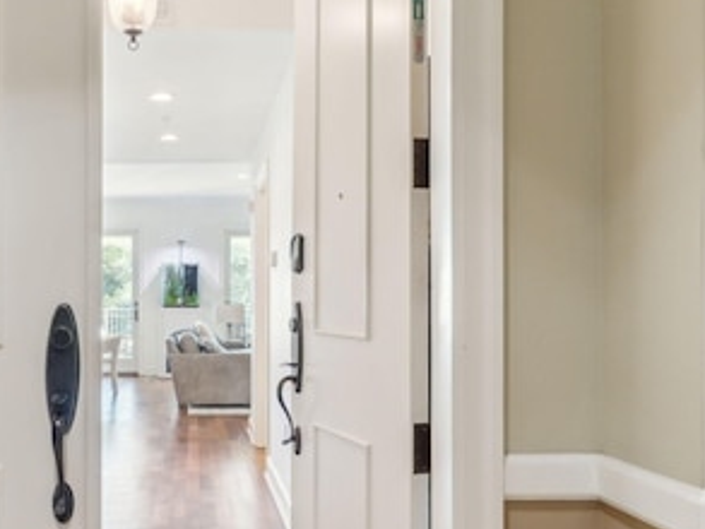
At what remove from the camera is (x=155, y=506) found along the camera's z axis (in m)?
4.52

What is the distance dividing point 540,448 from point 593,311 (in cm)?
29

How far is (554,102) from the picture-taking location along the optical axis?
1626 millimetres

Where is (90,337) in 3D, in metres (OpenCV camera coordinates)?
(-0.55, 0.15, 1.54)

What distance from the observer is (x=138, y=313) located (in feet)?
41.1

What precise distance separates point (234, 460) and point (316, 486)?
3897mm

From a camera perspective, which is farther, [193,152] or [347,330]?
[193,152]

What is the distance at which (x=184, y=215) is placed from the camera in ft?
41.6

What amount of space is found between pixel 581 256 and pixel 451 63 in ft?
1.50

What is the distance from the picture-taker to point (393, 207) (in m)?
1.85

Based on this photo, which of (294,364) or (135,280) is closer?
(294,364)

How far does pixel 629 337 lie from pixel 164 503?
147 inches

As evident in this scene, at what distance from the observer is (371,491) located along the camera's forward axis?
1.93m

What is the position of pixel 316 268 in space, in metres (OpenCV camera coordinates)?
(-0.12, 0.01, 2.30)

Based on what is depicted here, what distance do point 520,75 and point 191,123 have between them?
556 cm

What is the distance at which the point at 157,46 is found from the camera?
4.54 m

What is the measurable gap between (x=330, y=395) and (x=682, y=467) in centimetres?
98

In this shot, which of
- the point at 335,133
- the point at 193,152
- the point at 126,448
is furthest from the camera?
the point at 193,152

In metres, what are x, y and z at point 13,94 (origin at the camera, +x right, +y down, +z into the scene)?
(-0.71, -0.35, 1.52)

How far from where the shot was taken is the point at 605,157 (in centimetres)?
162

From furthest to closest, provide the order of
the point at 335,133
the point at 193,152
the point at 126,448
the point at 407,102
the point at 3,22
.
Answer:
the point at 193,152, the point at 126,448, the point at 335,133, the point at 407,102, the point at 3,22

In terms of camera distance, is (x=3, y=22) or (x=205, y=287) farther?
(x=205, y=287)

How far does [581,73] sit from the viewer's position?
164cm
